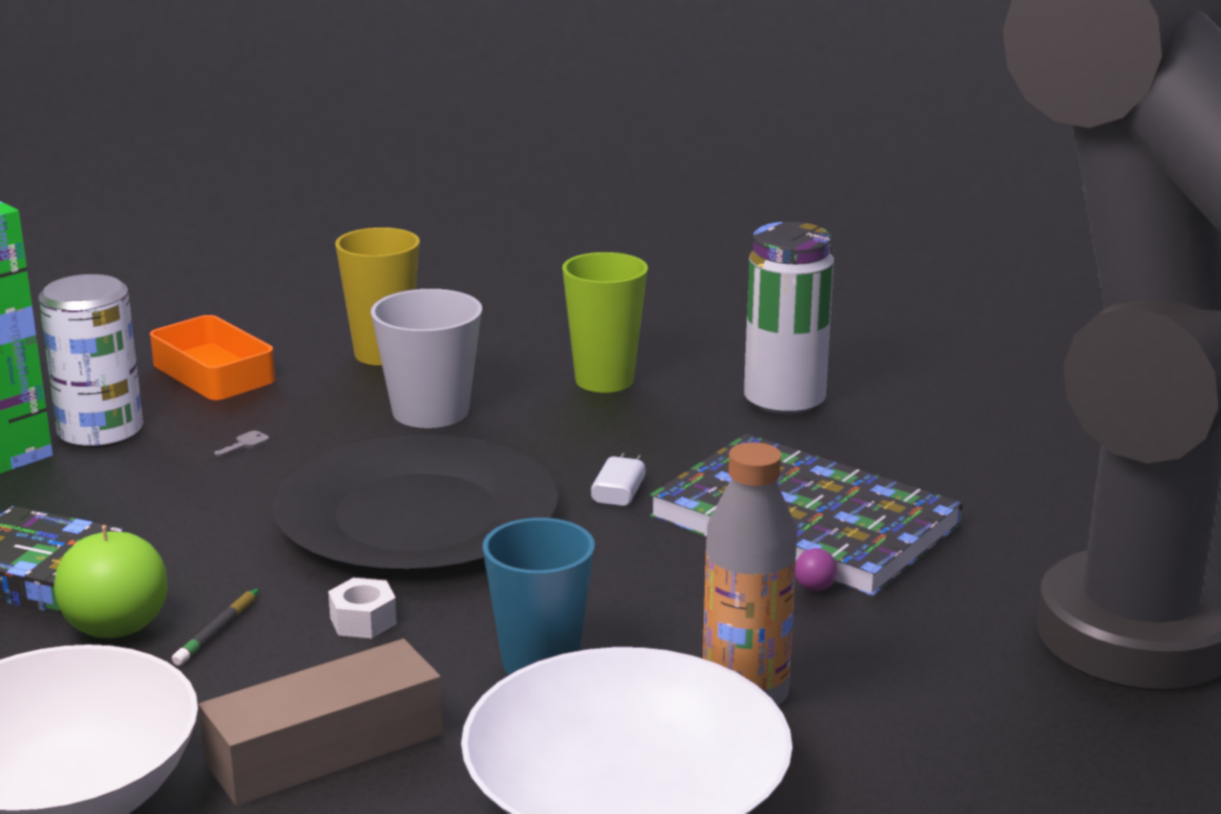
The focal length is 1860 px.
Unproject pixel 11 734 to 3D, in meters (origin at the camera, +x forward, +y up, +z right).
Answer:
(1.074, -0.189, -0.346)

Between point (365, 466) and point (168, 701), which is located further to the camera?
point (365, 466)

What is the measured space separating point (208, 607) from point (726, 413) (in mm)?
471

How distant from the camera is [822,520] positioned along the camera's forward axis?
1305 mm

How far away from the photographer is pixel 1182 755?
1087 mm

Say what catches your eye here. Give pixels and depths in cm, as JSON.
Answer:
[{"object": "key", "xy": [245, 441], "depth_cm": 144.8}, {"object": "box", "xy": [37, 554], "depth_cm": 124.3}]

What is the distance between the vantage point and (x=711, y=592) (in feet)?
3.63

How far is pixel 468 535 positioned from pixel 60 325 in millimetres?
358

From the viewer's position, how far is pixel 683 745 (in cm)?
108.6

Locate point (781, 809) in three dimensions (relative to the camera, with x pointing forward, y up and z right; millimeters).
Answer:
(1039, -225, 96)

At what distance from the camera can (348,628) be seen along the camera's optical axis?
119.7 centimetres

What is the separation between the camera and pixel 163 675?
1.08m

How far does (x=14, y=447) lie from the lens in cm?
140.5

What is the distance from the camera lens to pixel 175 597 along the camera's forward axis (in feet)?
4.08

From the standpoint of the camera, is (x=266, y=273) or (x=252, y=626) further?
(x=266, y=273)

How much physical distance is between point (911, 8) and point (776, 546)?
1.88m

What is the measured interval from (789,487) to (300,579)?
1.170 ft

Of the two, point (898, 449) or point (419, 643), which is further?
point (898, 449)
